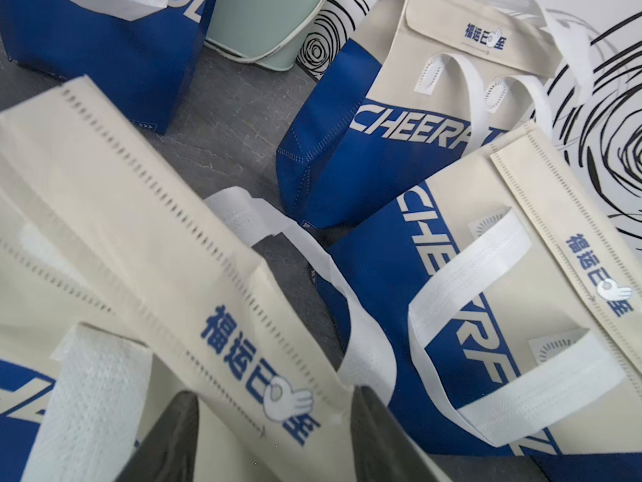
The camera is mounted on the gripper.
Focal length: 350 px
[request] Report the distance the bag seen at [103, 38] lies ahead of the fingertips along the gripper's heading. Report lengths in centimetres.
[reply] 29.8 centimetres or so.
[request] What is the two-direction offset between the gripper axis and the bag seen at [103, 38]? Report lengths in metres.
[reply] Move 0.167 metres to the left and 0.070 metres up.
